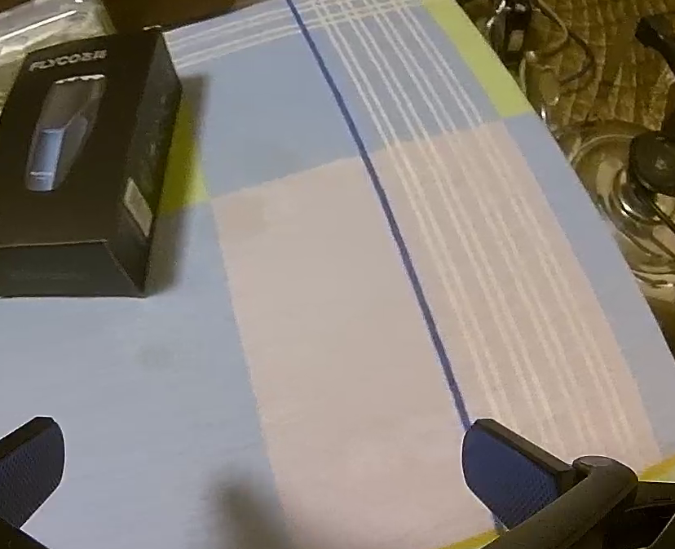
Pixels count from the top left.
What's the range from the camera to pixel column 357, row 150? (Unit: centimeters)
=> 28.5cm.
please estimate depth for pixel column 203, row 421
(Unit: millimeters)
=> 229mm.
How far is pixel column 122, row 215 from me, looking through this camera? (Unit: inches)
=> 9.1in.
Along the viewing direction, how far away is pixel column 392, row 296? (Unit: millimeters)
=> 249mm.
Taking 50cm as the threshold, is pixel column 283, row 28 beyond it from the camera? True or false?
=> False.
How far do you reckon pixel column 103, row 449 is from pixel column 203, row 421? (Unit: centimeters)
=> 4.3cm.
